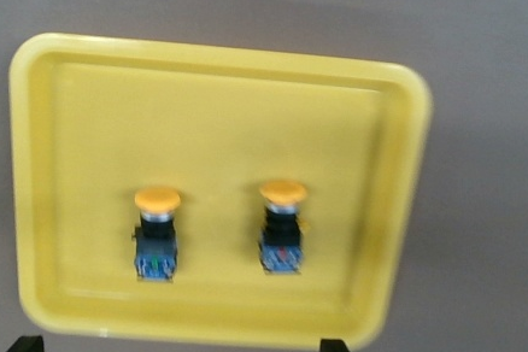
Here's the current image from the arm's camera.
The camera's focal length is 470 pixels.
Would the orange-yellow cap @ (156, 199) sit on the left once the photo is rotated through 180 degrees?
No
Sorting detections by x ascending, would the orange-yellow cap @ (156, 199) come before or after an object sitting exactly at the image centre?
Before
